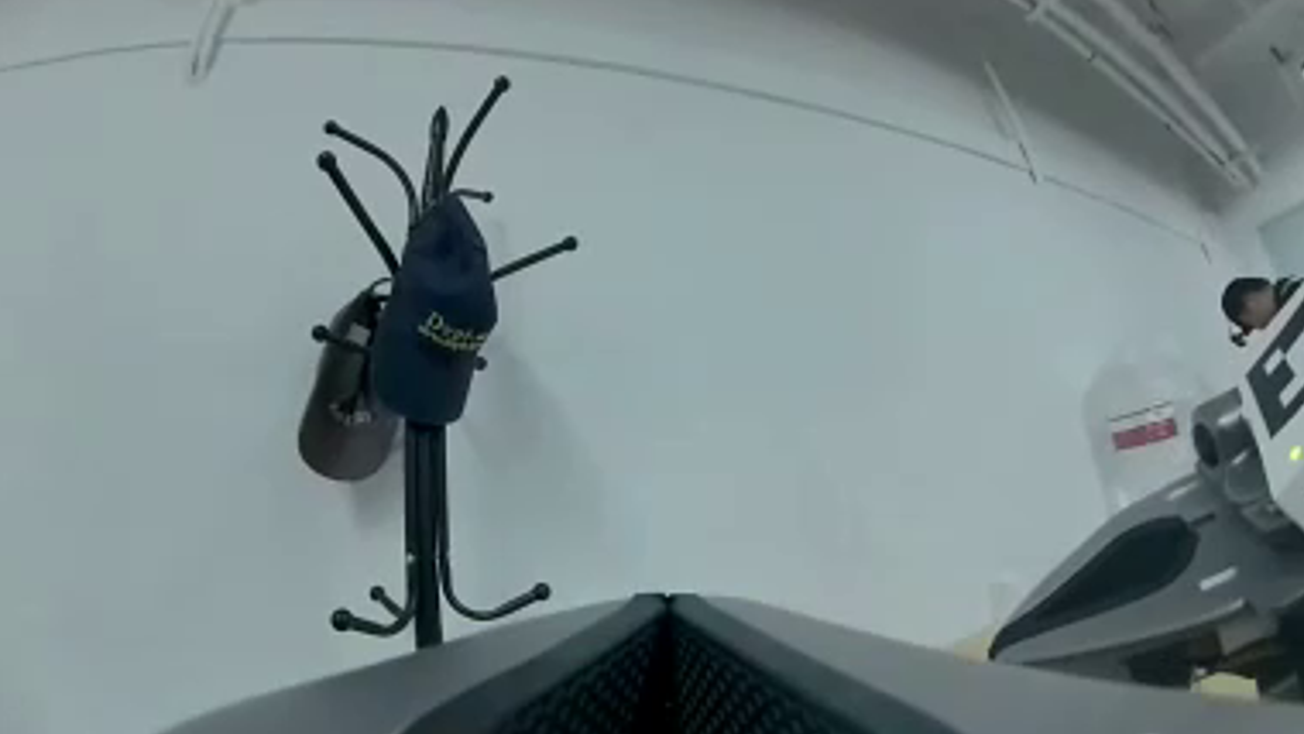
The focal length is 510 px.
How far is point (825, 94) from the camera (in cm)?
136.4
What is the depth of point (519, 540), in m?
0.728
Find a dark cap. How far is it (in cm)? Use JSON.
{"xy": [440, 310], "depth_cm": 52.0}
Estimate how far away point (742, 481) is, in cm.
87.6
